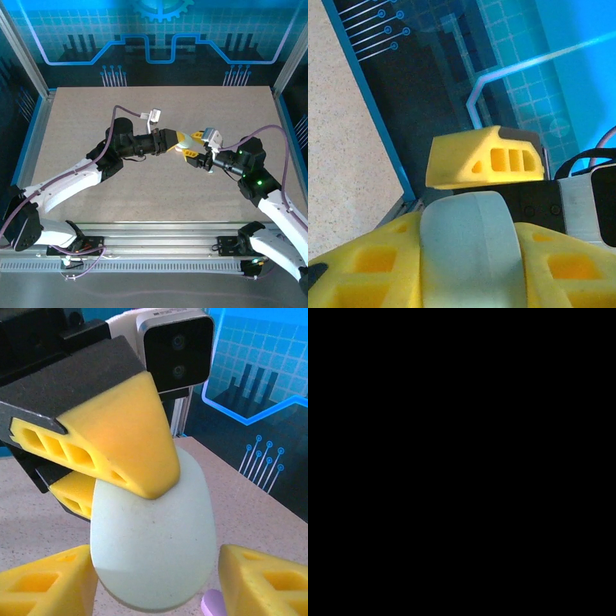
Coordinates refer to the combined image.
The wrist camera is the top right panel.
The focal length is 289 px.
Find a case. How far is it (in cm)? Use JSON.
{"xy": [469, 256], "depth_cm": 6.8}
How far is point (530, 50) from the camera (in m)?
0.595
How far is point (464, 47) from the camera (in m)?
0.615
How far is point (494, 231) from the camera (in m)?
0.073
